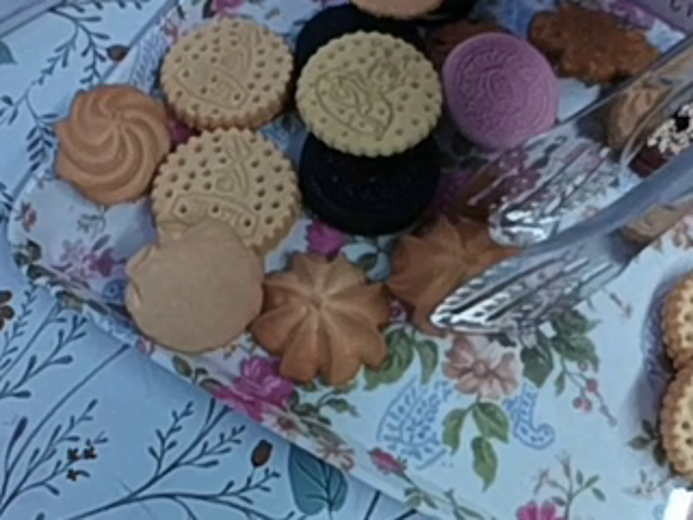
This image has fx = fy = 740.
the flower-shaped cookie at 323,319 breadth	3.9 cm
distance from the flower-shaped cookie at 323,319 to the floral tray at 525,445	7.5 cm
